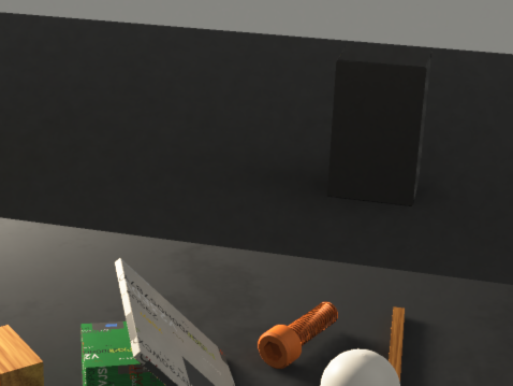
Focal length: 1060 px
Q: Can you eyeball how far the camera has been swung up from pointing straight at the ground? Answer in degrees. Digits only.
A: 68
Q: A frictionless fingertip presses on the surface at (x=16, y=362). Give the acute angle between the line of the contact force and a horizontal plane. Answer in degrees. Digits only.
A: 89
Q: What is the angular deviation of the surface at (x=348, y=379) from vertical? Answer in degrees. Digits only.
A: 42
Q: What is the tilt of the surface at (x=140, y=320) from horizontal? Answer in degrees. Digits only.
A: 47
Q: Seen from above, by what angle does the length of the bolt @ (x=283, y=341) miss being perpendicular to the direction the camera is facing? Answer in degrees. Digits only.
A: 55
